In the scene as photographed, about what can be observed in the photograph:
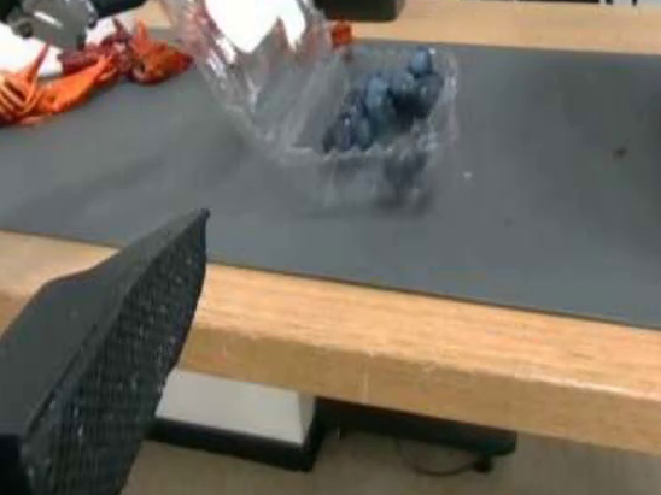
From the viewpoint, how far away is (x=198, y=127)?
0.47m

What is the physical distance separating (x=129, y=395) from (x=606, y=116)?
1.416 feet

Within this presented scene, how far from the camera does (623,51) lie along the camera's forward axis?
584 millimetres

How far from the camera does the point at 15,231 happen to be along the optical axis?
35.8 cm

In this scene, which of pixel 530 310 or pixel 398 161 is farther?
pixel 398 161

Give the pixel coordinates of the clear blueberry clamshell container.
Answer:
(387,125)

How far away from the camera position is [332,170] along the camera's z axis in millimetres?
336

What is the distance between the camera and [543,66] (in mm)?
546

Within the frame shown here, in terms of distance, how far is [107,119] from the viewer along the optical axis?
490 mm

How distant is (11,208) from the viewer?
1.243ft

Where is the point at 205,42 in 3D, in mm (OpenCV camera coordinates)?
(-67, -83, 322)

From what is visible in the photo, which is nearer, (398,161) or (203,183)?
(398,161)

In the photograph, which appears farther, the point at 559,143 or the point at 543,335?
the point at 559,143

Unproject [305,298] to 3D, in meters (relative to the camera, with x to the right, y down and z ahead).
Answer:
(-0.011, 0.018, 0.285)

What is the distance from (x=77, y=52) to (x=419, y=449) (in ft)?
3.19

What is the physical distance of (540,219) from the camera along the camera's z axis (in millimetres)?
321

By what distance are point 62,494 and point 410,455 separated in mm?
1265

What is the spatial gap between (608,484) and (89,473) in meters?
1.31
